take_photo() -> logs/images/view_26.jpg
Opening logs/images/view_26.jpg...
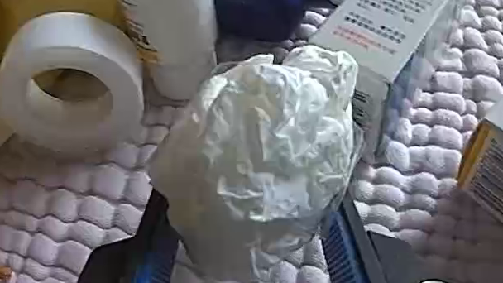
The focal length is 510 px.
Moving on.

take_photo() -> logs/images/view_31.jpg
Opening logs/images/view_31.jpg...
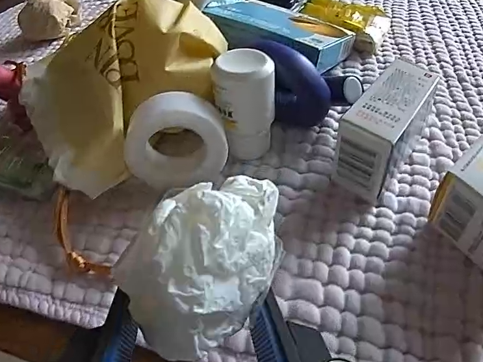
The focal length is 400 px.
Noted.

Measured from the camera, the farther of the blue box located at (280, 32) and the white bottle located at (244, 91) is the blue box.
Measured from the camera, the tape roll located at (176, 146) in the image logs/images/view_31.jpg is 20.4 centimeters away.
